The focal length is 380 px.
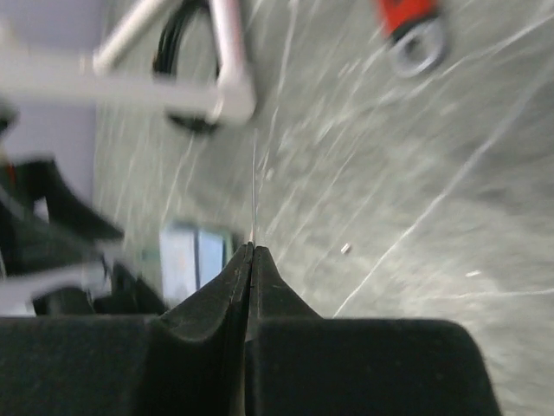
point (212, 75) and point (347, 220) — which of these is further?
point (212, 75)

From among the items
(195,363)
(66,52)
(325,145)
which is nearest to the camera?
(195,363)

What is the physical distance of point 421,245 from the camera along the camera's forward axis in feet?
0.87

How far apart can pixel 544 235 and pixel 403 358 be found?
230mm

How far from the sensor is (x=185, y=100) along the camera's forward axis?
1.087 ft

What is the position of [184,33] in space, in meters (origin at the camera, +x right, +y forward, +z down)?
(-0.117, 0.469, -0.220)

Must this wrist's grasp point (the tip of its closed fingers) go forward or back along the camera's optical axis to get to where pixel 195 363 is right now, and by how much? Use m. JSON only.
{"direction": "back", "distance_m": 0.103}

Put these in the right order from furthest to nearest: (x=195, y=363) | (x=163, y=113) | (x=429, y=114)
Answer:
(x=163, y=113)
(x=429, y=114)
(x=195, y=363)

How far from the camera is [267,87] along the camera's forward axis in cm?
36.7

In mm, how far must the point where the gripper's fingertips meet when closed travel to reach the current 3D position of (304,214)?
199

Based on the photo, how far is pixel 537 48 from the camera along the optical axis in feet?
0.68

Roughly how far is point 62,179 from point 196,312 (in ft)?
1.30

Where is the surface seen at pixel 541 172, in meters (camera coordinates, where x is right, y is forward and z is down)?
(0.148, 0.212, -0.020)

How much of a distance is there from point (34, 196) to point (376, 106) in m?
0.35

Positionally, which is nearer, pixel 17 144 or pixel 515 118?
pixel 515 118

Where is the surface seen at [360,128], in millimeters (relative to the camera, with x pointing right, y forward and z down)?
(65, 295, -62)

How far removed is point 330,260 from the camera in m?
0.33

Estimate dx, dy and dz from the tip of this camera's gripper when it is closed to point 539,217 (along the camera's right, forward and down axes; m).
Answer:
(0.158, 0.065, -0.012)

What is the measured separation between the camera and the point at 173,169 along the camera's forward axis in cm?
51.5

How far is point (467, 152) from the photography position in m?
0.24

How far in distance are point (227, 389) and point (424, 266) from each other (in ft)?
0.77

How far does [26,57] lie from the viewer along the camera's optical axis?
247mm

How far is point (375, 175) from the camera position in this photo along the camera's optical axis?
0.29 metres

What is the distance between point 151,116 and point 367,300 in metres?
0.41

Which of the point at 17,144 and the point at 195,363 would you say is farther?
the point at 17,144

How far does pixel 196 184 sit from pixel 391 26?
0.973 ft

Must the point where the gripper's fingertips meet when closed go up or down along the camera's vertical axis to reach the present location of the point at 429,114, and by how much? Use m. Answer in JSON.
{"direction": "up", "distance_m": 0.081}
